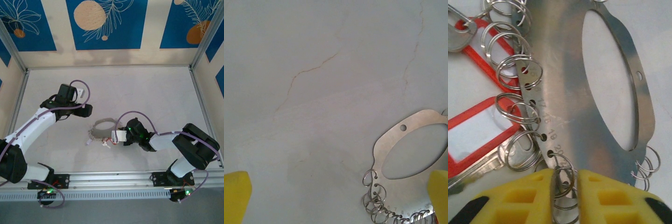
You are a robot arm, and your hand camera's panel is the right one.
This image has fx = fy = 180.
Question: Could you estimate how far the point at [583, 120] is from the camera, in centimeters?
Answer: 12.2cm

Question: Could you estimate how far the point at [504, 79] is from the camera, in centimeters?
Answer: 9.9cm

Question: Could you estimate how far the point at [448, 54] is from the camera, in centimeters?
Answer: 8.8cm

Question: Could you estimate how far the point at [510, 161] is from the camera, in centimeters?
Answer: 9.5cm

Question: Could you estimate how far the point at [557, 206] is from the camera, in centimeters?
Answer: 10.1cm

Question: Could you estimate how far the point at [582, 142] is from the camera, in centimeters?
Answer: 11.7cm

